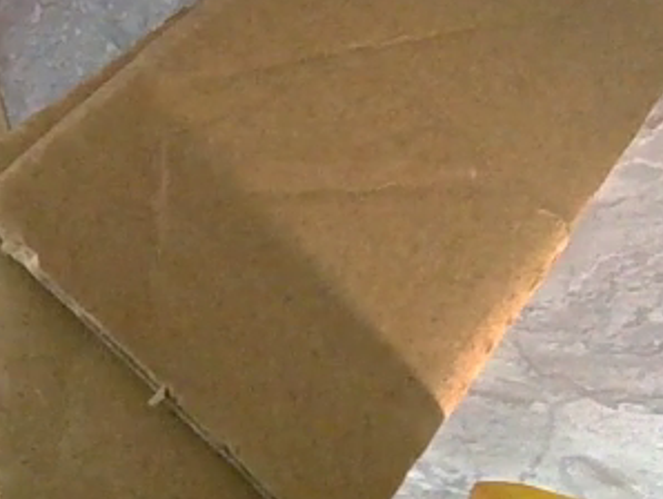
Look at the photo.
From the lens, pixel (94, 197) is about 8.4 centimetres away.
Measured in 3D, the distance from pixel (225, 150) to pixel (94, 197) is 1.6 centimetres.
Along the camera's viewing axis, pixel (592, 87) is 12.0 centimetres out.
